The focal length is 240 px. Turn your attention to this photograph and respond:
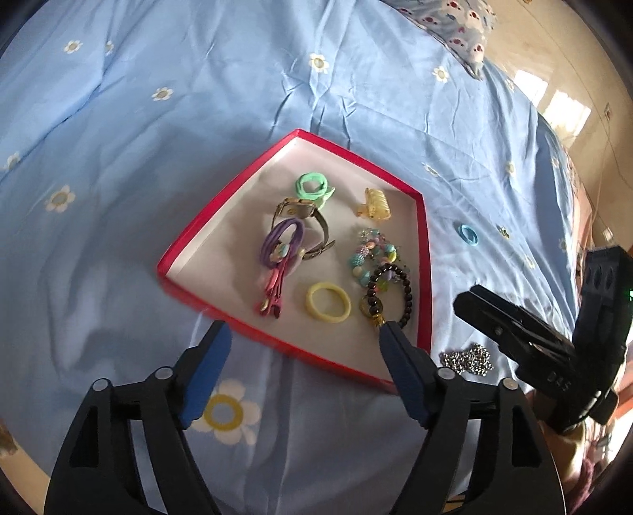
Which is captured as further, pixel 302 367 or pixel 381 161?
pixel 381 161

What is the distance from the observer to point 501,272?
319 mm

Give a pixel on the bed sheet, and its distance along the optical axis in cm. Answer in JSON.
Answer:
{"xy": [158, 118], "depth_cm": 31.2}

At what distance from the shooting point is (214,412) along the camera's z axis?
0.126 metres

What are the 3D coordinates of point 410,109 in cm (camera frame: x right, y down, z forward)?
(24.3, -35.2, 44.9)

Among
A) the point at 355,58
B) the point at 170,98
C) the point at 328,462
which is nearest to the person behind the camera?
the point at 328,462

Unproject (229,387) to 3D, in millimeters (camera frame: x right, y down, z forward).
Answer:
(-50, 83, 140)

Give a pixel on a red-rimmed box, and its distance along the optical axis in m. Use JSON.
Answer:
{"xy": [423, 237], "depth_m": 0.272}

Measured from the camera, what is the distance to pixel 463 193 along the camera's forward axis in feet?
1.439

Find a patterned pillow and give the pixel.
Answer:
(459, 31)

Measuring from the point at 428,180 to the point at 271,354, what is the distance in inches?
16.31

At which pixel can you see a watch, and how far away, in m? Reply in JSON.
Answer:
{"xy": [300, 209], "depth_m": 0.239}

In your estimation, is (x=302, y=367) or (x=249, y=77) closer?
(x=302, y=367)

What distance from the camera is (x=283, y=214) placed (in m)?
0.236

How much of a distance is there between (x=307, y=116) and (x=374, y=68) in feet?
0.687

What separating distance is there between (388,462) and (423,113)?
633 millimetres

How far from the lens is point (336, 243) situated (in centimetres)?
24.4

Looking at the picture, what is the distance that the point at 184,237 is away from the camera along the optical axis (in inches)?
6.42

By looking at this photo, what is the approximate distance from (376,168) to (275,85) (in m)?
0.278

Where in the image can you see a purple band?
(283,241)

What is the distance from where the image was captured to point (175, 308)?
16.0cm

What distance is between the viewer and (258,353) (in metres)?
0.159

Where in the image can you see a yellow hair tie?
(328, 302)
